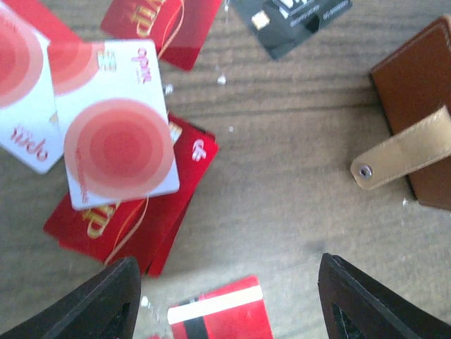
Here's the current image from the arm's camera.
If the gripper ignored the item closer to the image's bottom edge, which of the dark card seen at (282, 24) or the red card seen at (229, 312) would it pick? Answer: The dark card.
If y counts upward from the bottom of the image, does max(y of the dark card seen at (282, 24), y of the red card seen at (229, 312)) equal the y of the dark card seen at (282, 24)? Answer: Yes.
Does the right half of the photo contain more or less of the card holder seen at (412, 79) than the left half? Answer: More.
